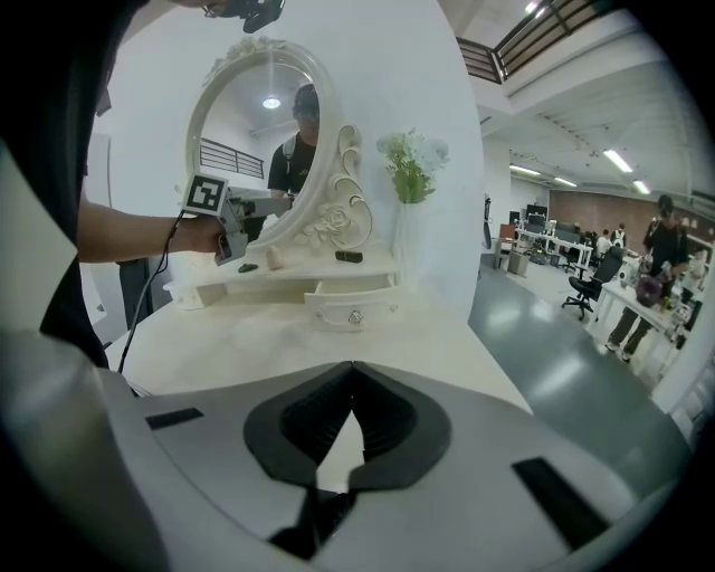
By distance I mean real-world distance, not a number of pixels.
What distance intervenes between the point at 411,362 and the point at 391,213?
34.3 centimetres

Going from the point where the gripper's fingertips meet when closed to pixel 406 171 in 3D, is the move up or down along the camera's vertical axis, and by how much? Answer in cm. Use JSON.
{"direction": "up", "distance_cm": 26.6}

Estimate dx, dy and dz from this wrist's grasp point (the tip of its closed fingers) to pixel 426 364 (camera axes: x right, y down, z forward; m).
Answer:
(0.106, 0.061, 0.103)

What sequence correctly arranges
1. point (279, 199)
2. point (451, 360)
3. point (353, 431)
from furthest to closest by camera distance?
1. point (279, 199)
2. point (451, 360)
3. point (353, 431)

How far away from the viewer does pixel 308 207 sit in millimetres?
393

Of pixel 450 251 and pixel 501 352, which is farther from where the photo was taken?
pixel 501 352

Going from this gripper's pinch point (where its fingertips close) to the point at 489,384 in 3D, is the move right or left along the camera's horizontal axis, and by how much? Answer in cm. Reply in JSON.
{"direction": "right", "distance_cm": 17.8}

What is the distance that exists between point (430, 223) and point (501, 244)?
3.768m

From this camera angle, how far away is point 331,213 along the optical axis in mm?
403

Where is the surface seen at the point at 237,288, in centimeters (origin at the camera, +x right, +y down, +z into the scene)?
(-37.9, 2.0, 48.0)

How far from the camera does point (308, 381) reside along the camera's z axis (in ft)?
0.262

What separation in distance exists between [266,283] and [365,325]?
1.094 ft

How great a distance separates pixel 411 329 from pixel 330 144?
1.443ft

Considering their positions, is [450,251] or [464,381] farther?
[450,251]

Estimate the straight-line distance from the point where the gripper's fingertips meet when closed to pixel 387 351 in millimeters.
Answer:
155

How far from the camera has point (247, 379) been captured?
0.662ft

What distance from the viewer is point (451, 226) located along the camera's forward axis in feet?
1.417

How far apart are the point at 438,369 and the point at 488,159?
4.540m

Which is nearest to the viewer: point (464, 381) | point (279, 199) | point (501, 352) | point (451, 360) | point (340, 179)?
point (464, 381)

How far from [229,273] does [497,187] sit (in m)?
4.686

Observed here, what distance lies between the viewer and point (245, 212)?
0.258 metres

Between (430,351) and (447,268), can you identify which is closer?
(430,351)

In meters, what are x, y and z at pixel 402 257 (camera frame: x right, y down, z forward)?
(0.117, -0.061, 0.401)

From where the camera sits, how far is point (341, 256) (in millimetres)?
396

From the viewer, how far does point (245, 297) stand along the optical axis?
1.496 ft

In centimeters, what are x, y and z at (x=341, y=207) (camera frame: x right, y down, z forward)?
(-3.4, -18.8, 39.8)

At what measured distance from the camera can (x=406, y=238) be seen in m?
0.385
